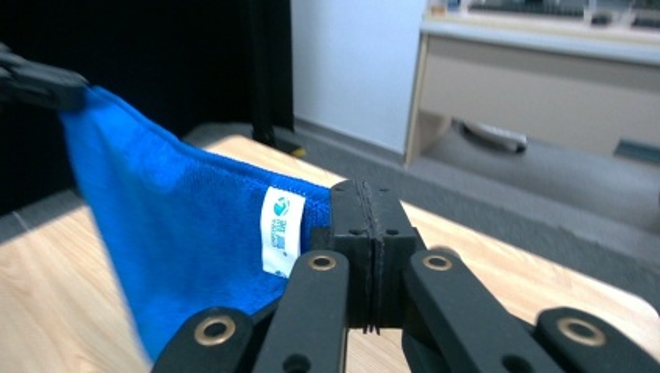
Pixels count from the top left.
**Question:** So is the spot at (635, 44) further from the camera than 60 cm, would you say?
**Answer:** Yes.

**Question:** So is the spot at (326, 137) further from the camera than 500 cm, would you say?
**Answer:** No.

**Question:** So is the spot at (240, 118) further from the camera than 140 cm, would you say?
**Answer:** Yes.

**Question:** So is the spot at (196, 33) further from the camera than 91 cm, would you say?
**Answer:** Yes.

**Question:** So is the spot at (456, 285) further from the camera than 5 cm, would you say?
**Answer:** Yes.

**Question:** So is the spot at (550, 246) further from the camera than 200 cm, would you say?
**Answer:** No.

